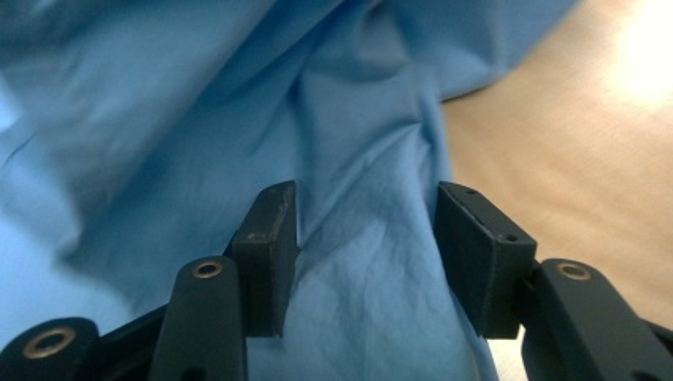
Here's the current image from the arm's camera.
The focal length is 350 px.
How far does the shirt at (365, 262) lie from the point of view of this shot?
89 mm

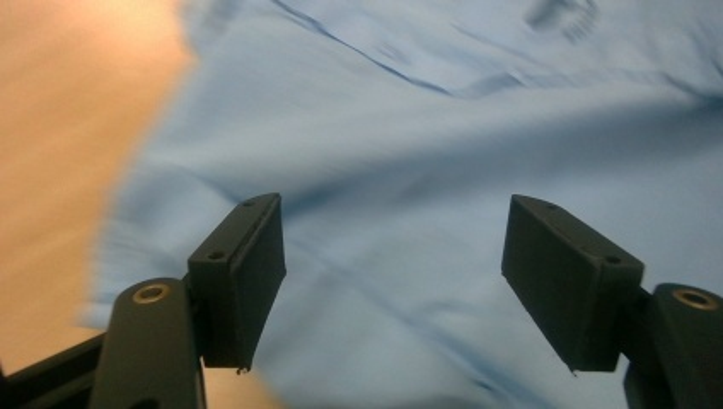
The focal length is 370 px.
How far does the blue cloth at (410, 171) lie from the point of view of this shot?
174 mm

